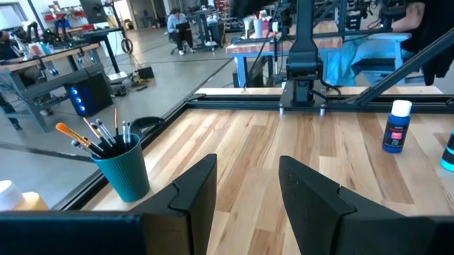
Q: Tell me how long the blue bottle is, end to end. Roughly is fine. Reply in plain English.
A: The longest measurement of the blue bottle is around 101 mm.
